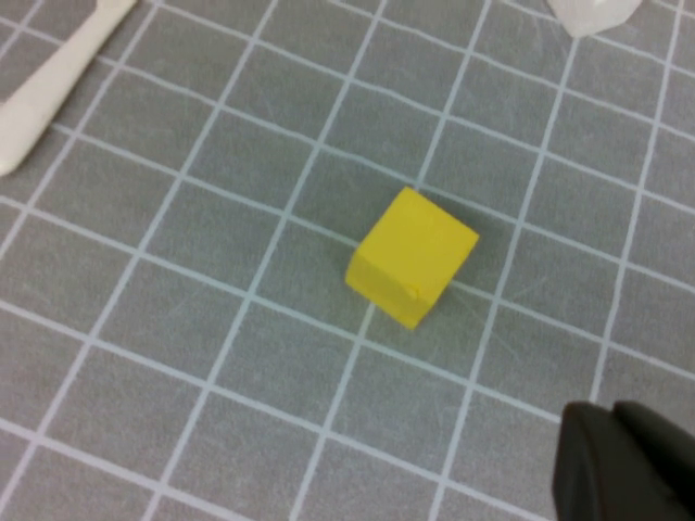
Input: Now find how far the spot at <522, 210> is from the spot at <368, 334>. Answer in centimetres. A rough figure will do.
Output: Estimated: 9 centimetres.
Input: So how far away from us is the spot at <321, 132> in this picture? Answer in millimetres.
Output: Close to 288 millimetres.
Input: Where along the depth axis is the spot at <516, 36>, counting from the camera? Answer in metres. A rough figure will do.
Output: It's 0.32 metres away.
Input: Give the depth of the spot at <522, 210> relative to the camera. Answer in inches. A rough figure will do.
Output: Somewhere near 11 inches.
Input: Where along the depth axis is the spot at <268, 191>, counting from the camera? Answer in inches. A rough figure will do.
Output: That's 11 inches.
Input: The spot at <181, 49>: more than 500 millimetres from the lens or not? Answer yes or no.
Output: No
